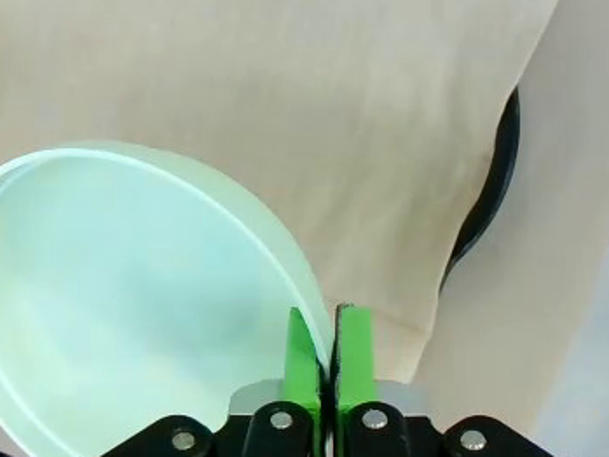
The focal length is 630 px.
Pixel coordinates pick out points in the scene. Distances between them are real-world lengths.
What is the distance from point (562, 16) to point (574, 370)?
1276 millimetres

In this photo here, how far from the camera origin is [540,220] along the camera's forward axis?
1.209ft

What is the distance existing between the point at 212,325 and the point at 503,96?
0.225 meters

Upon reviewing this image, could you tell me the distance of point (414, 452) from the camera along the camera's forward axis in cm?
11.0

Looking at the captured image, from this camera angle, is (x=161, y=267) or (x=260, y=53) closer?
(x=161, y=267)

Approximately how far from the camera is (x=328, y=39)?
13.34 inches

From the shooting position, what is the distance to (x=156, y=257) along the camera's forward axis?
17.0 centimetres

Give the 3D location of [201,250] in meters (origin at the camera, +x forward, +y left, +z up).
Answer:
(0.165, 0.027, -0.006)

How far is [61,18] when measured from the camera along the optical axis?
1.117 ft

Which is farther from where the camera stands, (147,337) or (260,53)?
(260,53)

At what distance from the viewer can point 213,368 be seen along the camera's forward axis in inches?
7.18

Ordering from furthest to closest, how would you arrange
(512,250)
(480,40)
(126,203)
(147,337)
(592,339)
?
1. (592,339)
2. (512,250)
3. (480,40)
4. (147,337)
5. (126,203)

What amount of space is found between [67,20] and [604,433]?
158.5 centimetres

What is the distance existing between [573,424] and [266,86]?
4.684 ft

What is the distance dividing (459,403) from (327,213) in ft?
0.526

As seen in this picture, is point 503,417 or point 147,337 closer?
point 147,337

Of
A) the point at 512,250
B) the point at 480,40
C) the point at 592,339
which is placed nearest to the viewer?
the point at 480,40

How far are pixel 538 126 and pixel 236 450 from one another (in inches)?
11.92

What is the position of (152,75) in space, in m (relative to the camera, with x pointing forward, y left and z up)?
(0.348, 0.088, 0.086)

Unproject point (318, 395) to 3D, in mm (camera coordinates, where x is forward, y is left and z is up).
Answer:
(124, -3, -33)

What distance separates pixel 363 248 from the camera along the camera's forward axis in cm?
36.7

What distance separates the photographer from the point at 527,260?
37.5 centimetres

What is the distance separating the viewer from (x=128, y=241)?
6.63 inches
